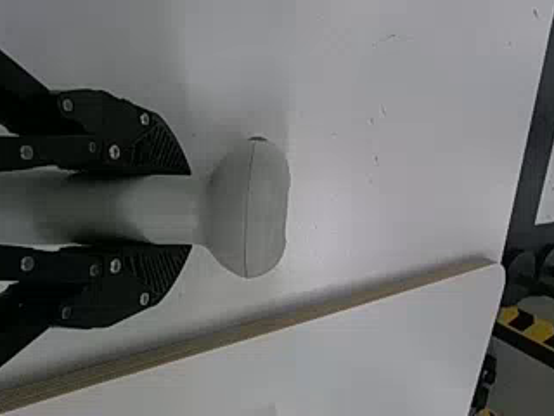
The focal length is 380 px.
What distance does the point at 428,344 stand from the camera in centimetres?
35.0

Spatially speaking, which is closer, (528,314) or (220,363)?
(220,363)

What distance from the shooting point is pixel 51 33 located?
0.17 m

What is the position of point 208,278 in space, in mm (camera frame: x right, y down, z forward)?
(-42, 44, 240)

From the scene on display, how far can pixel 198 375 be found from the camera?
23.4 cm

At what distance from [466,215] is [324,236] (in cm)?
17.4

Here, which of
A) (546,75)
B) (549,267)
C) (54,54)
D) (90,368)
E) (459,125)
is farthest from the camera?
(549,267)

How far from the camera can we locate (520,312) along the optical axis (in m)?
1.92

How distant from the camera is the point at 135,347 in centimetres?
22.9

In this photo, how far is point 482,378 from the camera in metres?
1.95

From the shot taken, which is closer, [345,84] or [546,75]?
[345,84]

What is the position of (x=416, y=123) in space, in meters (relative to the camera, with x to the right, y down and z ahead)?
(0.113, -0.068, 0.294)

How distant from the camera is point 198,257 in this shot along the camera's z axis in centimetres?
23.4

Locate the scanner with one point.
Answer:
(248, 208)

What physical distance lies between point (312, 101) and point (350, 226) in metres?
0.10

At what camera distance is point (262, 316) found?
0.27 metres

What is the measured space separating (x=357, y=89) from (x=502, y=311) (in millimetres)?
2171

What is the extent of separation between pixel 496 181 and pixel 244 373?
0.31 m
